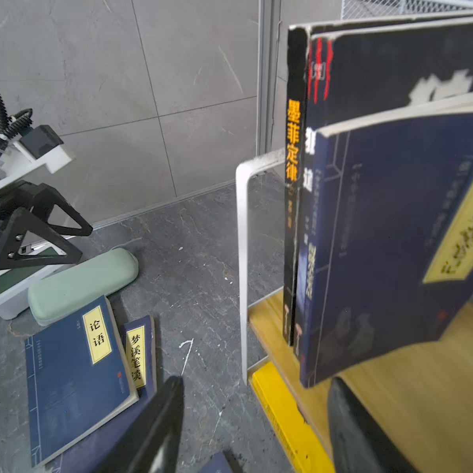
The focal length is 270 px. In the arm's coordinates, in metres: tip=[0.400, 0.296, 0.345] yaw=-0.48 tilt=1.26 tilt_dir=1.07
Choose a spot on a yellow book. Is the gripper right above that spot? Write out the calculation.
Yellow book: pixel (302, 445)
Spot straight below the gripper: below the picture
Gap right in the picture ≈ 0.072 m
Gap up in the picture ≈ 0.026 m
Picture right, in the arm's axes = (cos(yaw), sin(yaw)) = (cos(-0.48), sin(-0.48)) = (0.887, -0.462)
Picture up, in the arm's axes = (-sin(yaw), cos(yaw)) = (0.462, 0.887)
Move = gap right * picture right + gap up * picture up = 0.072 * (0.887, -0.462) + 0.026 * (0.462, 0.887) = (0.076, -0.010) m
Target = tip + move = (0.400, 0.296) + (0.076, -0.010) = (0.476, 0.286) m
Length of the move = sqrt(0.076^2 + (-0.010)^2) = 0.077 m
Lined up (within 0.02 m)? 0.077 >= 0.02, so no
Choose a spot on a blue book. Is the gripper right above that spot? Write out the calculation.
Blue book: pixel (81, 386)
Spot straight below the gripper: below the picture
Gap right in the picture ≈ -0.227 m
Gap up in the picture ≈ 0.101 m
Picture right, in the arm's axes = (cos(yaw), sin(yaw)) = (cos(-0.48), sin(-0.48)) = (0.887, -0.462)
Picture up, in the arm's axes = (-sin(yaw), cos(yaw)) = (0.462, 0.887)
Move = gap right * picture right + gap up * picture up = -0.227 * (0.887, -0.462) + 0.101 * (0.462, 0.887) = (-0.155, 0.194) m
Target = tip + move = (0.400, 0.296) + (-0.155, 0.194) = (0.245, 0.490) m
Length of the move = sqrt((-0.155)^2 + 0.194^2) = 0.248 m
Lined up (within 0.02 m)? 0.248 >= 0.02, so no
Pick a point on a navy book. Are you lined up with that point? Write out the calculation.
Navy book: pixel (86, 454)
Spot straight below the gripper: below the picture
Gap right in the picture ≈ -0.194 m
Gap up in the picture ≈ 0.029 m
Picture right, in the arm's axes = (cos(yaw), sin(yaw)) = (cos(-0.48), sin(-0.48)) = (0.887, -0.462)
Picture up, in the arm's axes = (-sin(yaw), cos(yaw)) = (0.462, 0.887)
Move = gap right * picture right + gap up * picture up = -0.194 * (0.887, -0.462) + 0.029 * (0.462, 0.887) = (-0.159, 0.115) m
Target = tip + move = (0.400, 0.296) + (-0.159, 0.115) = (0.241, 0.411) m
Length of the move = sqrt((-0.159)^2 + 0.115^2) = 0.196 m
Lined up (within 0.02 m)? 0.196 >= 0.02, so no
